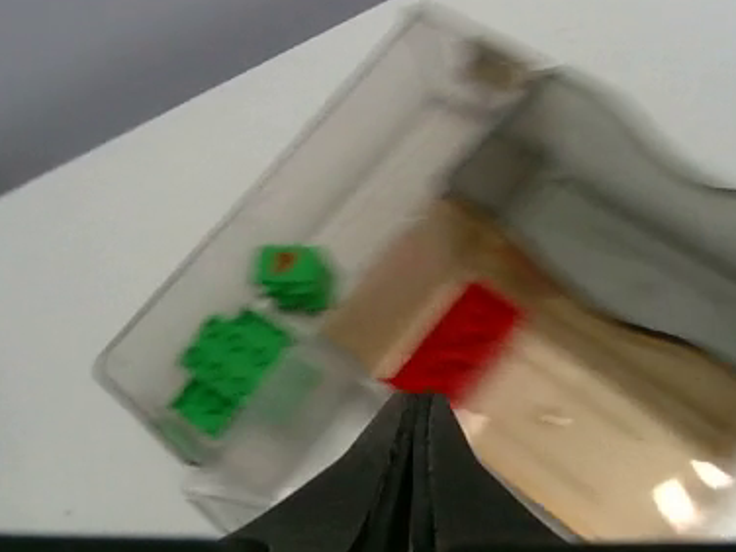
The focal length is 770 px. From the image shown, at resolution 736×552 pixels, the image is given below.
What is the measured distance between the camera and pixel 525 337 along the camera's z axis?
1.110 feet

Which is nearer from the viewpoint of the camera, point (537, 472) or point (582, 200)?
point (537, 472)

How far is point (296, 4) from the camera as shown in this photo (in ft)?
1.604

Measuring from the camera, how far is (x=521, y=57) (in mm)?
392

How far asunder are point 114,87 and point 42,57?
0.144 feet

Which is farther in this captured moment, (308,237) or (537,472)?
(308,237)

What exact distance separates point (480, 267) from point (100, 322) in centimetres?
21.0

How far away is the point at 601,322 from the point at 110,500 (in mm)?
244

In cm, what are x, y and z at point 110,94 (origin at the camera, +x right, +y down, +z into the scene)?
(-15.9, -11.2, 50.3)

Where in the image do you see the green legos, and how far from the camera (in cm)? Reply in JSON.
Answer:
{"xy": [231, 367], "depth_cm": 36.3}

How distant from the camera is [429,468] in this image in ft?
0.337

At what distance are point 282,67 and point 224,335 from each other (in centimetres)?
17.6

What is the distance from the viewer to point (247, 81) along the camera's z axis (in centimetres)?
46.8

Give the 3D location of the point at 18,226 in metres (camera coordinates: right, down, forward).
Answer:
(-0.202, -0.028, 0.470)

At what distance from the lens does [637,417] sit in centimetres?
30.8

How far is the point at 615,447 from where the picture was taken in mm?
306

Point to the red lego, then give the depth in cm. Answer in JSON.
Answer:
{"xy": [460, 339], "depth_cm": 32.2}

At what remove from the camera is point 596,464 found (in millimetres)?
306

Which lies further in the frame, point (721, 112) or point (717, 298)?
point (721, 112)
